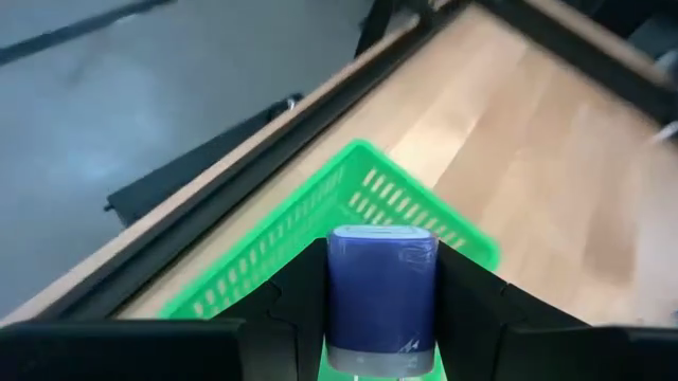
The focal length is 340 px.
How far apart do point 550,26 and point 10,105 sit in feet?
4.987

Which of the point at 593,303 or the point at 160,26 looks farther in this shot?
the point at 160,26

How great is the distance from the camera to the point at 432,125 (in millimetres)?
327

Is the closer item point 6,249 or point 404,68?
point 404,68

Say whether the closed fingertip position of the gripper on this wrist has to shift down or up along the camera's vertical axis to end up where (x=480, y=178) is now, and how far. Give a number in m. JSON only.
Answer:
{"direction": "up", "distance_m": 0.033}

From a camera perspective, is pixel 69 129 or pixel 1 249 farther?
pixel 69 129

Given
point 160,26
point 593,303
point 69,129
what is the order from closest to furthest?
point 593,303 < point 69,129 < point 160,26

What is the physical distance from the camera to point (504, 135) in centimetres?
35.1

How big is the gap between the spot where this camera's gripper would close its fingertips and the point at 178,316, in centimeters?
9.4

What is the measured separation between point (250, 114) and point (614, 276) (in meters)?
1.278

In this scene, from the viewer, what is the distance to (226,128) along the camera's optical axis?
50.92 inches

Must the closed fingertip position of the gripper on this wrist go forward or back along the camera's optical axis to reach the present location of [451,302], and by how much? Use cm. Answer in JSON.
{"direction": "back", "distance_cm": 2.9}

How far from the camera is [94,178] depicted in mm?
1068

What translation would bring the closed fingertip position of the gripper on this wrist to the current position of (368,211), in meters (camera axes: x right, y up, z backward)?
(0.008, 0.007, -0.130)

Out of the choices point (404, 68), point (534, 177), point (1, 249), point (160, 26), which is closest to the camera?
point (534, 177)

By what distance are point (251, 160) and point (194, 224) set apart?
58mm

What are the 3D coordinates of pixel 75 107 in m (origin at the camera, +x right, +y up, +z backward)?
(-0.921, 0.300, -1.174)

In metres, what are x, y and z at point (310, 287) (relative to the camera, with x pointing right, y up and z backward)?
(-0.007, -0.020, -0.073)

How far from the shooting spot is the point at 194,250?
20.6 cm

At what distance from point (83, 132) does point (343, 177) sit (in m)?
1.271

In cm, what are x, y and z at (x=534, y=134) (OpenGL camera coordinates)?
(20.7, 6.4, -36.7)

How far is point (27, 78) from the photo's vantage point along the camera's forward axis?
3.862 feet

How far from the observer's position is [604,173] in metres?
0.368

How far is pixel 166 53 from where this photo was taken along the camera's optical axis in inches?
55.32

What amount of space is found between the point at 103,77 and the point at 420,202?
1470 millimetres

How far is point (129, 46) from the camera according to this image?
137.1 centimetres

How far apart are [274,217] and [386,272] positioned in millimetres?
96
